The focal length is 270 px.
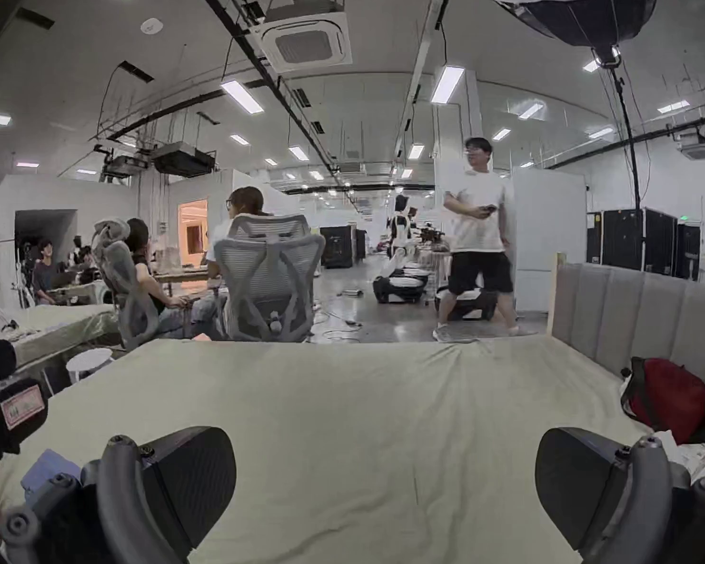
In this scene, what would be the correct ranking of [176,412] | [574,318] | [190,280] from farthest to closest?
[190,280] → [574,318] → [176,412]

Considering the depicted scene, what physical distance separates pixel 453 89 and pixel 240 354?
15.196 feet

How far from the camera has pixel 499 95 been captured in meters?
5.141

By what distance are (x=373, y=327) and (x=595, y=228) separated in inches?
155.08

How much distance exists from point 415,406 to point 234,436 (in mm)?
456

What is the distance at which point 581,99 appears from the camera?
4.150 m

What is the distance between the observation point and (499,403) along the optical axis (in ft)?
1.931

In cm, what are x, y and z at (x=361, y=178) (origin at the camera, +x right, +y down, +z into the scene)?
(22.2, -316.2, 794.6)

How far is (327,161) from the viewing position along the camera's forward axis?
7871 millimetres

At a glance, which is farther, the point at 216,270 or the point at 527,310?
the point at 527,310

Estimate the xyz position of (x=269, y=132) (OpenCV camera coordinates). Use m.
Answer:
(-2.420, -4.166, 6.699)

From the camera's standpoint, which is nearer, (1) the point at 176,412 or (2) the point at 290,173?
(1) the point at 176,412

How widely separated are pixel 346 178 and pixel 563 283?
7.858 meters

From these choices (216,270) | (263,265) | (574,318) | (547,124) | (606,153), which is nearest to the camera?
(574,318)

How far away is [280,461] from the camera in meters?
0.463

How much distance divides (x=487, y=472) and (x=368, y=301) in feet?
11.735

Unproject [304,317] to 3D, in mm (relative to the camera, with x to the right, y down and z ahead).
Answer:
(-262, 189, 1460)

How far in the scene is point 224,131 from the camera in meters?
6.680

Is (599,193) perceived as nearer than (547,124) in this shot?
Yes

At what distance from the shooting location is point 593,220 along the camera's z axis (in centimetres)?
316.6

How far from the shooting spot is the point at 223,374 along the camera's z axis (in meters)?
0.852

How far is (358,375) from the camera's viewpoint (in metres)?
0.832

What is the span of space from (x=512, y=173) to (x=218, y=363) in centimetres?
319.1
